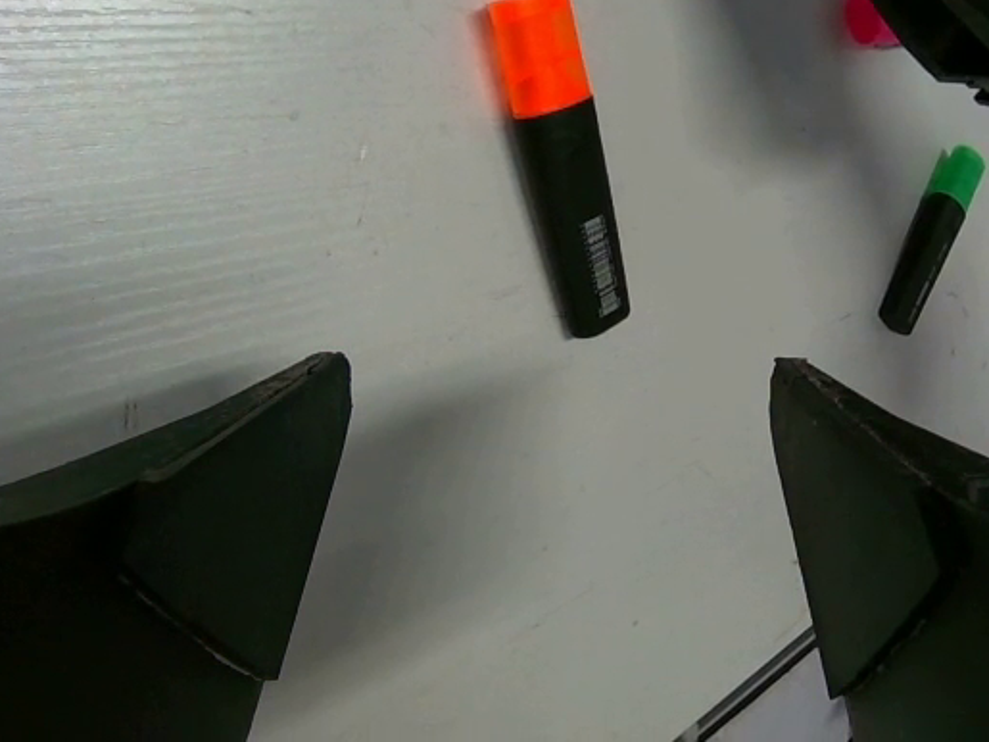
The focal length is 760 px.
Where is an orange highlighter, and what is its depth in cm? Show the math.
Location: (555, 166)
Edges: (526, 173), (603, 155)
Size in pixels = √((603 - 526)² + (173 - 155)²) = 79 px
Actual size ≈ 2.4 cm
Depth = focal length · actual size / size in pixels = 760 · 2.4 / 79 = 23.1 cm
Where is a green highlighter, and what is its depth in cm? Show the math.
Location: (930, 239)
Edges: (892, 329), (969, 146)
Size in pixels = √((969 - 892)² + (329 - 146)²) = 199 px
Actual size ≈ 10.7 cm
Depth = focal length · actual size / size in pixels = 760 · 10.7 / 199 = 40.9 cm
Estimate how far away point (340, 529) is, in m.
0.204
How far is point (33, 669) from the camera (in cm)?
6.7
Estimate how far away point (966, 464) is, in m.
0.090
